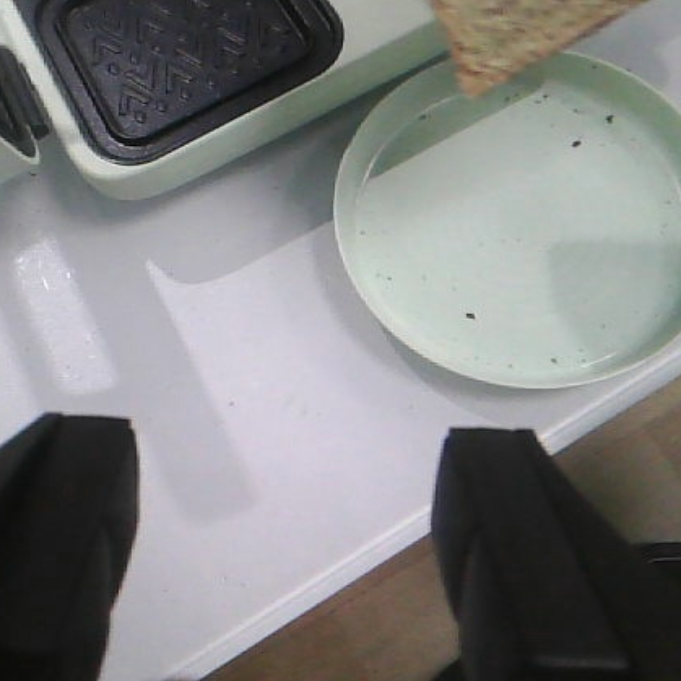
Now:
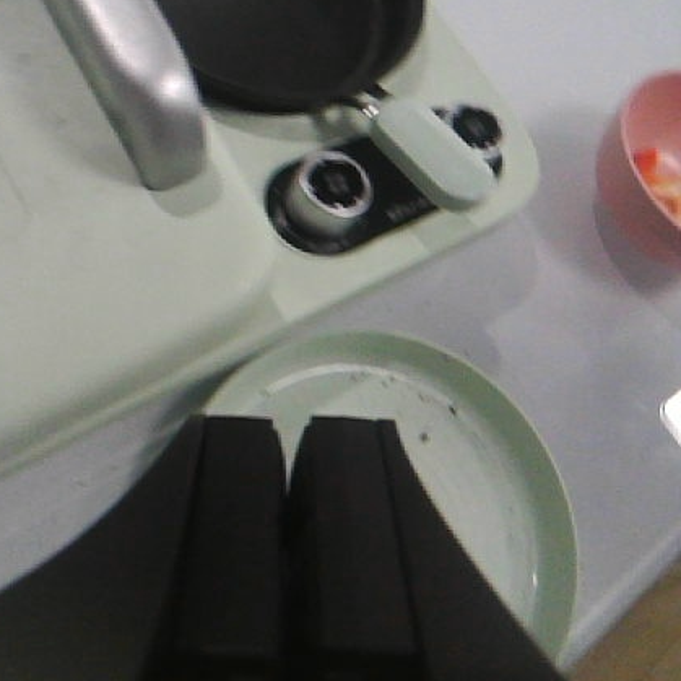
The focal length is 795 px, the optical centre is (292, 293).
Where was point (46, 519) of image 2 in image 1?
[254, 212]
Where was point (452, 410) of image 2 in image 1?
[609, 119]
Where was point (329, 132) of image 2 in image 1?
out of view
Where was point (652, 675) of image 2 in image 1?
out of view
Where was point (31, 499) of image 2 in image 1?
[243, 200]
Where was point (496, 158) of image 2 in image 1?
out of view
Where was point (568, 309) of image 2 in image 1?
out of view
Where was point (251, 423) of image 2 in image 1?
on the gripper
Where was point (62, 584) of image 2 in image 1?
on the gripper
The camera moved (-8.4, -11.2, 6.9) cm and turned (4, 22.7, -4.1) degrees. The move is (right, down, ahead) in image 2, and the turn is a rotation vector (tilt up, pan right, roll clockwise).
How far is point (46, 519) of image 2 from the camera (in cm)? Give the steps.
In image 1: (254, 212)
Lens distortion: small
With the camera's turn undone = (254, 212) rotated by (-4, -22.7, 4.1) degrees = (-80, 248)
Disparity in y = 248 - 519 = -271 px
Pixels from centre = 248 - 293 = -45 px
Depth = (focal length * move down - pixels from centre * move ahead) / disparity = (795 * (-11.2) - (-45) * 6.9) / (-271) = (-8904 - (-310.5)) / (-271) = -8593.5 / (-271) = 31.7 cm
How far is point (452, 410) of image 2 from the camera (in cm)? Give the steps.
In image 1: (609, 119)
Lens distortion: small
With the camera's turn undone = (609, 119) rotated by (-4, -22.7, 4.1) degrees = (286, 198)
Disparity in y = 198 - 410 = -212 px
Pixels from centre = 198 - 293 = -95 px
Depth = (focal length * move down - pixels from centre * move ahead) / disparity = (795 * (-11.2) - (-95) * 6.9) / (-212) = (-8904 - (-655.5)) / (-212) = -8248.5 / (-212) = 38.9 cm
